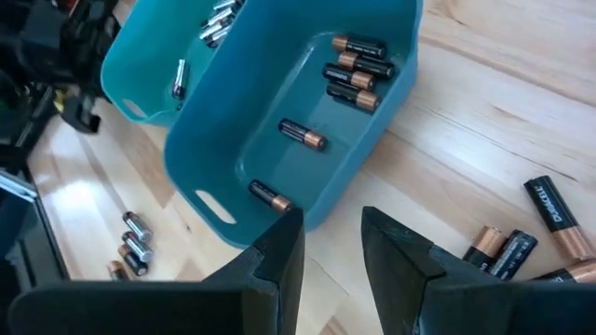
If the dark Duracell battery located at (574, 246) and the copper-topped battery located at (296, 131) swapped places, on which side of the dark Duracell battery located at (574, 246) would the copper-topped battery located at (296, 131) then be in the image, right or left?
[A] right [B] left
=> A
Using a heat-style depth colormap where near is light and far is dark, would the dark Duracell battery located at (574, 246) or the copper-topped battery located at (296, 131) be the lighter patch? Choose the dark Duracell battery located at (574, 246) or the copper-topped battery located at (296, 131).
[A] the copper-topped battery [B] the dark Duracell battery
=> B
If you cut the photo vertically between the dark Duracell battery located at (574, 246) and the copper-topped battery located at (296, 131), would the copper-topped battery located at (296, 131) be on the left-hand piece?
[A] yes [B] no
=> A
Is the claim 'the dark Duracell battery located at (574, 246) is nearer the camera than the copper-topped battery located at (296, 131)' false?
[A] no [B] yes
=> A
